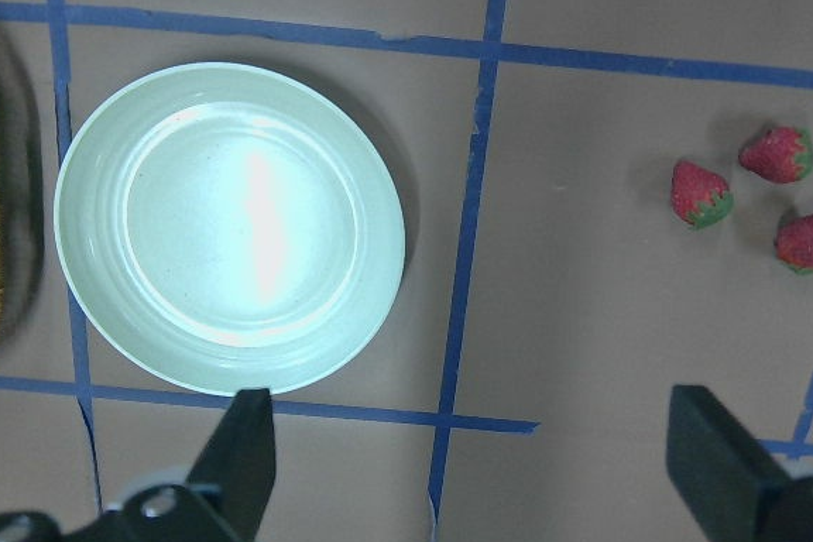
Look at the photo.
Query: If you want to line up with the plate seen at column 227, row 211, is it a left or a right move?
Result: left
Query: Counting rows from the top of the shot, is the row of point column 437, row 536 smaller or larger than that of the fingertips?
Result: larger
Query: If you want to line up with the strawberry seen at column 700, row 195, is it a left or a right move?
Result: right
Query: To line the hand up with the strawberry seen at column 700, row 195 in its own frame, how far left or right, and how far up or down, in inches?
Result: right by 5.4 in / up by 0.9 in
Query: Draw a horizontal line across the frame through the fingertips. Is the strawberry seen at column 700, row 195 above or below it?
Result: above
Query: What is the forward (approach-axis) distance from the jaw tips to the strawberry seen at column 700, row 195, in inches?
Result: about 8.5 in
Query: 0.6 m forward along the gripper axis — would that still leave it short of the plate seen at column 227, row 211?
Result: no
